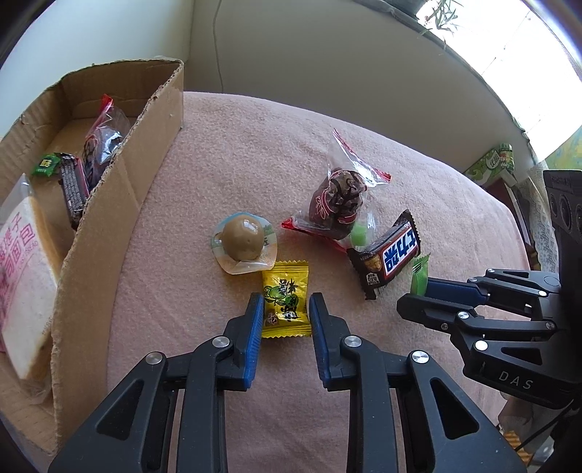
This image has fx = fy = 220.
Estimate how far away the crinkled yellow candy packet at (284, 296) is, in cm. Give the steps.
Actual size ~ 4.4 cm
Edges: (283, 261), (286, 337)
Apparent size = sqrt((286 - 283)**2 + (337 - 261)**2) = 76 px
Distance from the camera = focal length * actual size / apparent size = 220 * 4.4 / 76 = 12.7 cm
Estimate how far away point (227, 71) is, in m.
0.46
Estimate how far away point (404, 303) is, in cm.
12.8
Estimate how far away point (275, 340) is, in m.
0.12
